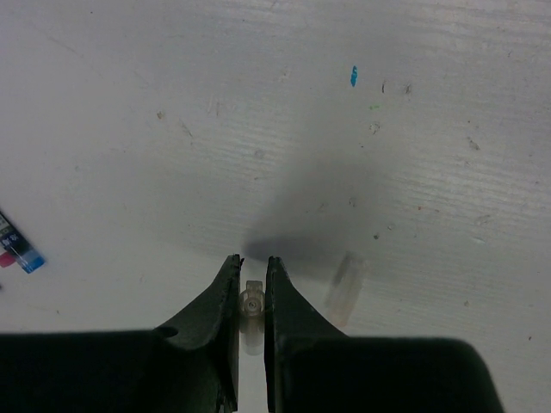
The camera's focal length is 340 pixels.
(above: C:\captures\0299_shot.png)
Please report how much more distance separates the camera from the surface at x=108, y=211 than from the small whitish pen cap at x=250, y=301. around 48 millimeters
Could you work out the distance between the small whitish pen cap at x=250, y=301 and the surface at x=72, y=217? around 116 millimeters
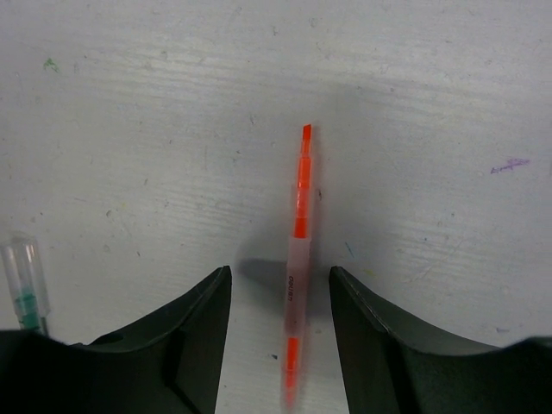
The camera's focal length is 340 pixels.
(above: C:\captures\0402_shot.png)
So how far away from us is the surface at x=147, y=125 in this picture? around 148 millimeters
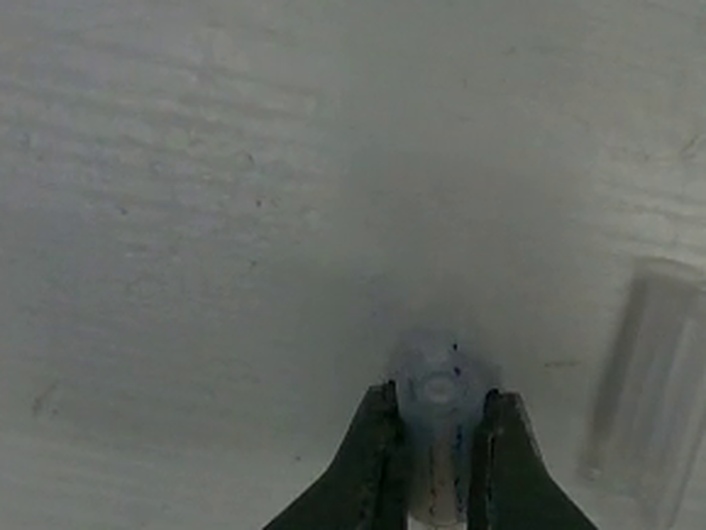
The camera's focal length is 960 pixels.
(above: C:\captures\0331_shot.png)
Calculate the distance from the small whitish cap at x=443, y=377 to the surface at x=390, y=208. around 29 millimeters
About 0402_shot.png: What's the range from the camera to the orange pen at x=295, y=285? around 152 millimeters
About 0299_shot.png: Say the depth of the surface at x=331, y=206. around 137 millimeters
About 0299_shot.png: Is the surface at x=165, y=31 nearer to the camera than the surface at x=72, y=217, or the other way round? the surface at x=165, y=31
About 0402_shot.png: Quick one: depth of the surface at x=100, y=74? around 145 millimeters
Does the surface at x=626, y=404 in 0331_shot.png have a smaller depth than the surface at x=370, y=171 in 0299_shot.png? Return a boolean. false
